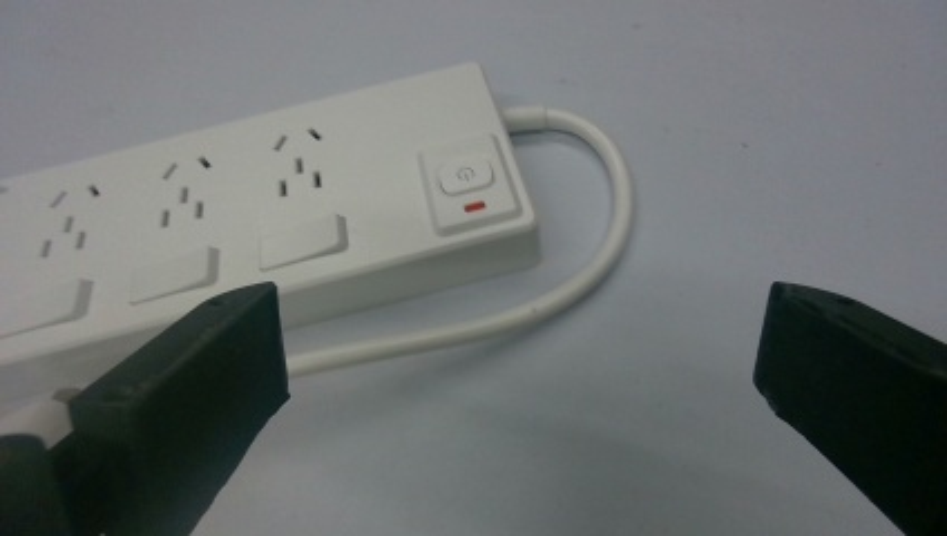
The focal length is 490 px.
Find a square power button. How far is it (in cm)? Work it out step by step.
Pixel: (470, 186)
Opposite edges: (438, 180), (490, 167)
Span in pixels = √((490 - 438)² + (180 - 167)²) = 54 px
True span ≈ 1.8 cm
Distance = focal length · true span / span in pixels = 490 · 1.8 / 54 = 16.3 cm
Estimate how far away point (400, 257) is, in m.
0.156
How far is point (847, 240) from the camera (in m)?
0.168
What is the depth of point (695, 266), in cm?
16.9
